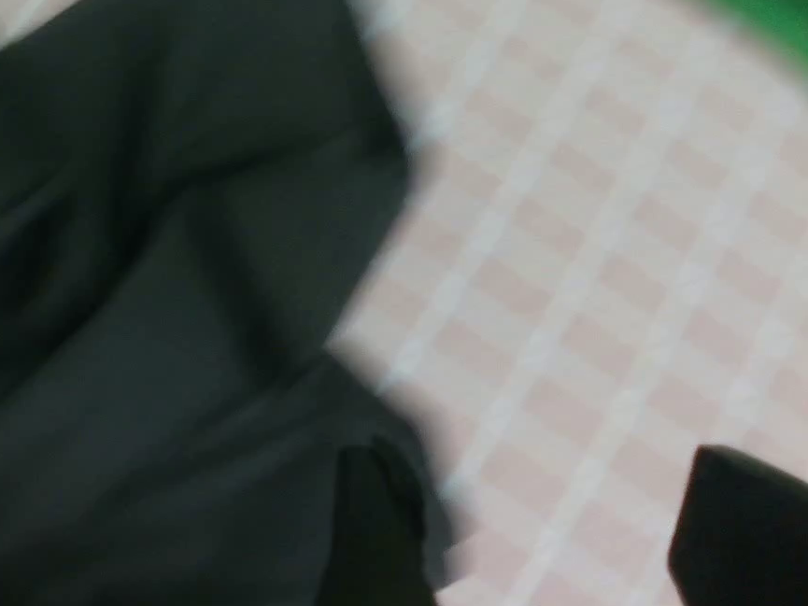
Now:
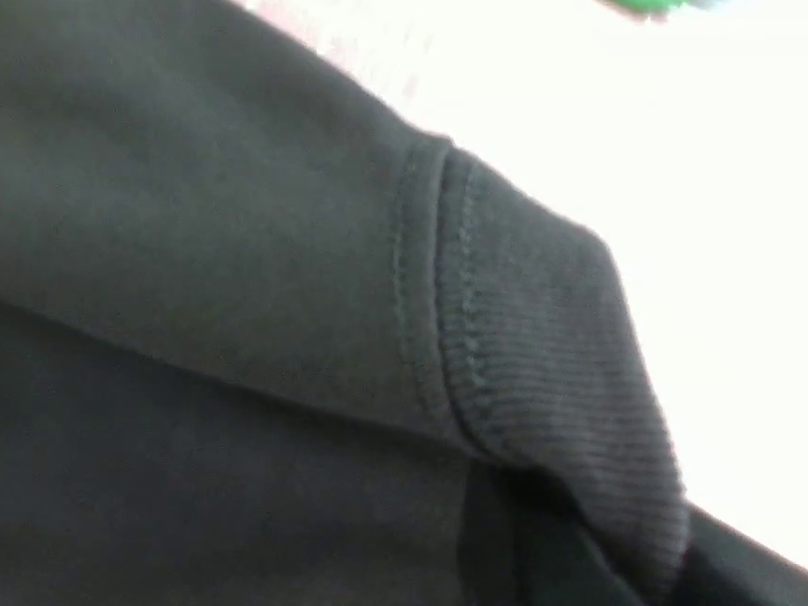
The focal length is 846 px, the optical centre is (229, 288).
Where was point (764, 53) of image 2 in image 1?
out of view
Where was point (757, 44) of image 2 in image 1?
out of view
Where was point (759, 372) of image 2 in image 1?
out of view
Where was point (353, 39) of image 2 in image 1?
[767, 286]
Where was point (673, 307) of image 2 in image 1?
out of view
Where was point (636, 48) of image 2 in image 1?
out of view
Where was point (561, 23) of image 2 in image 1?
out of view
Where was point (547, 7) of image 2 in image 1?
out of view
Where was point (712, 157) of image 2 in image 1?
out of view
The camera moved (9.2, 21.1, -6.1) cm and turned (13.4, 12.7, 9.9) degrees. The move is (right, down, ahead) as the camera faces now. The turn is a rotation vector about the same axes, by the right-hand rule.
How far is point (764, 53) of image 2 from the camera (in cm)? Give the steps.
In image 1: out of view, so can't triangulate
Estimated depth ≈ 59.8 cm
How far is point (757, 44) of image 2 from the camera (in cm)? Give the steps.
In image 1: out of view, so can't triangulate
Estimated depth ≈ 60.0 cm
